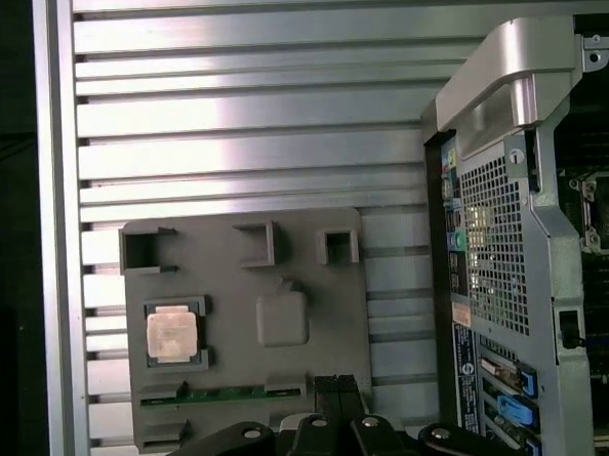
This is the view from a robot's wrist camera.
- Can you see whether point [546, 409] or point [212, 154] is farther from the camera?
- point [212, 154]
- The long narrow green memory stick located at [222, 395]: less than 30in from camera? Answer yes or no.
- yes
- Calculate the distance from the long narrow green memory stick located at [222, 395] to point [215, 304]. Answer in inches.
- 3.1in
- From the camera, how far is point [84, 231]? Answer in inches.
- 15.1in
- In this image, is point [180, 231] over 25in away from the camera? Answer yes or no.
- no
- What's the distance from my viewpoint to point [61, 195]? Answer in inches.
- 15.1in
